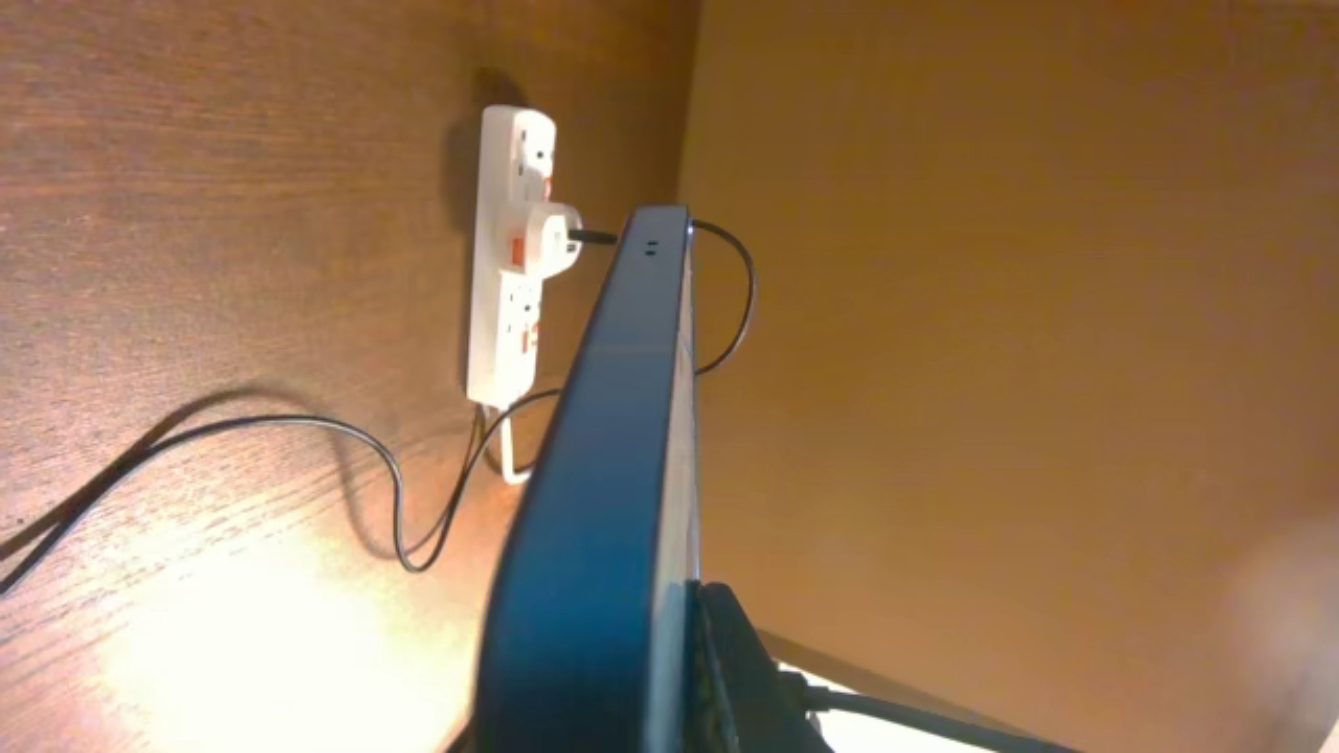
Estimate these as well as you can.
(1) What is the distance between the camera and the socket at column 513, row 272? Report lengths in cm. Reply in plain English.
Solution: In camera coordinates, the socket at column 513, row 272 has a depth of 45 cm.
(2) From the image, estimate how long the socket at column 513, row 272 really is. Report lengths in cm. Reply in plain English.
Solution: The physical length of the socket at column 513, row 272 comes to roughly 20 cm.
